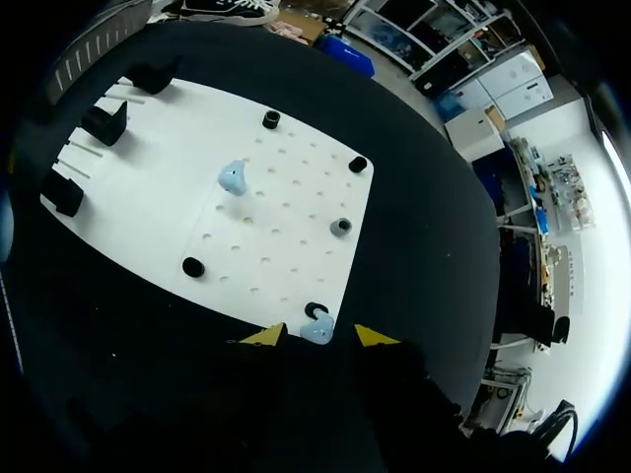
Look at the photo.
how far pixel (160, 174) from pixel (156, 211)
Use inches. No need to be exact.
1 inch

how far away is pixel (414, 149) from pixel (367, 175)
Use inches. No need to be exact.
It comes to 5 inches.

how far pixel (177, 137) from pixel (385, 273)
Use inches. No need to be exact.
Approximately 8 inches.

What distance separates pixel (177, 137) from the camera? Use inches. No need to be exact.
It's roughly 4 inches from the lens.

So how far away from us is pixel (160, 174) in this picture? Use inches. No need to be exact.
The camera is 4 inches from pixel (160, 174).

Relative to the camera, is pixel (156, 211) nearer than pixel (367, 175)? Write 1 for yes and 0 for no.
1

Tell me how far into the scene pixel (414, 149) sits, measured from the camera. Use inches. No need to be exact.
Its depth is about 9 inches.

